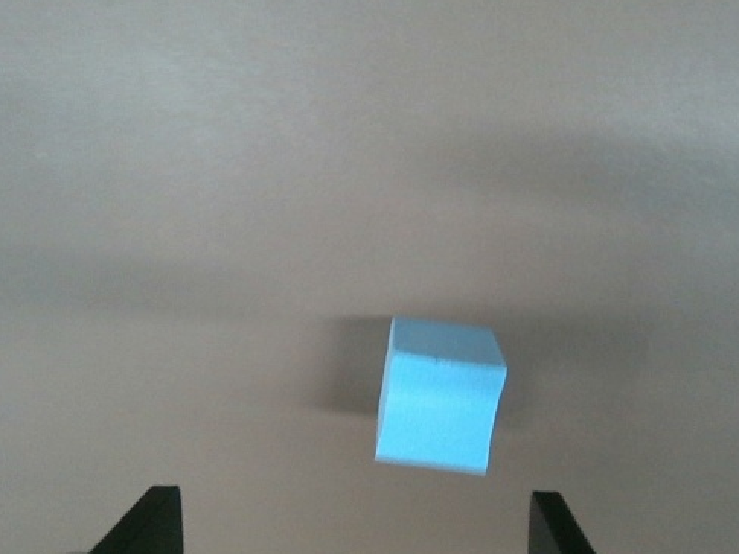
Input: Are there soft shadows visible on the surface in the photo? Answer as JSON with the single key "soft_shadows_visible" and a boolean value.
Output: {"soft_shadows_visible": true}
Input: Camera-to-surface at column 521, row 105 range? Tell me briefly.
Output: It's 0.312 metres away.
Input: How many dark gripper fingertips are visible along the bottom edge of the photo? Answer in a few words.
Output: Two fingertips
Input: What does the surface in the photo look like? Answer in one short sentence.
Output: It is a plain, smooth, grayish-brown surface.
